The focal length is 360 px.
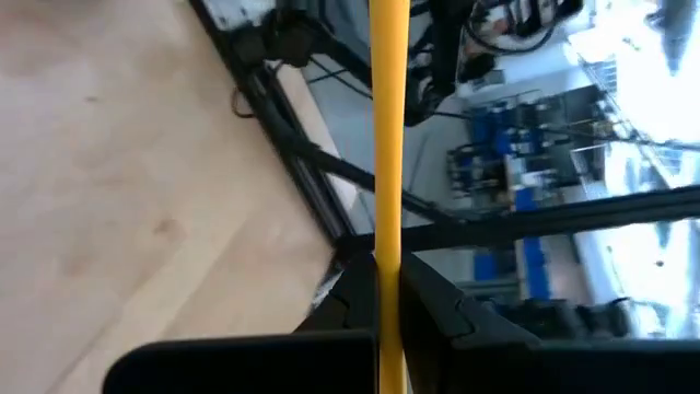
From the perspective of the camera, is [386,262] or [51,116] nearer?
[386,262]

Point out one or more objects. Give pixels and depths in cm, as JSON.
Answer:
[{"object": "handle", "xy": [388, 131], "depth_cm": 8.0}]

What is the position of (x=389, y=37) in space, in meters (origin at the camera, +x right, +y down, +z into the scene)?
(0.008, -0.035, 0.076)

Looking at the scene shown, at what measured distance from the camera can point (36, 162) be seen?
26.3 centimetres

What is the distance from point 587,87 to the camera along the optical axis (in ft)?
14.741

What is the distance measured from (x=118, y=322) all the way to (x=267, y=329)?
19.1 cm

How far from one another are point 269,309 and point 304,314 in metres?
0.081

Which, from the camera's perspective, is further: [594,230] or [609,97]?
[609,97]

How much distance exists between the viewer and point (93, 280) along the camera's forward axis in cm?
28.5

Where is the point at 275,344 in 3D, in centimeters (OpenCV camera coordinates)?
(-0.8, 1.4, 3.5)

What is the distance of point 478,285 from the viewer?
3.626m

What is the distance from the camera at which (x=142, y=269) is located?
0.323m

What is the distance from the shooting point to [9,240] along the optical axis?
243 millimetres

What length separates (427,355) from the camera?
0.230 feet

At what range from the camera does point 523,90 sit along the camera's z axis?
192.38 inches

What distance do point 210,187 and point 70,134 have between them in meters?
0.143

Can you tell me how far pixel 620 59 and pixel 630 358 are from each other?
5494 millimetres

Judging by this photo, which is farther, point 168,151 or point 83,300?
point 168,151
